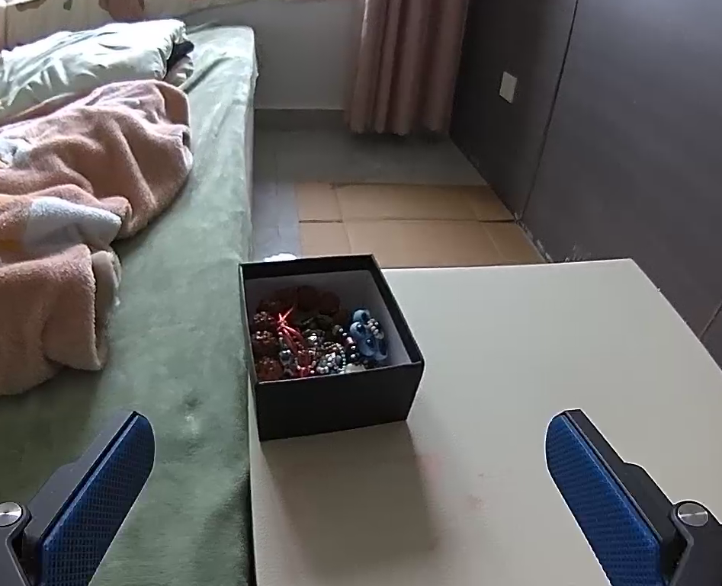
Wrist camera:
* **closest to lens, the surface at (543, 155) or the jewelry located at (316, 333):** the jewelry located at (316, 333)
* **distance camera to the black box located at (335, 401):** 28 cm
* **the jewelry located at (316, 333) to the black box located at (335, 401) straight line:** 7 cm
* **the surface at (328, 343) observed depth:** 33 cm
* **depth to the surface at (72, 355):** 29 cm
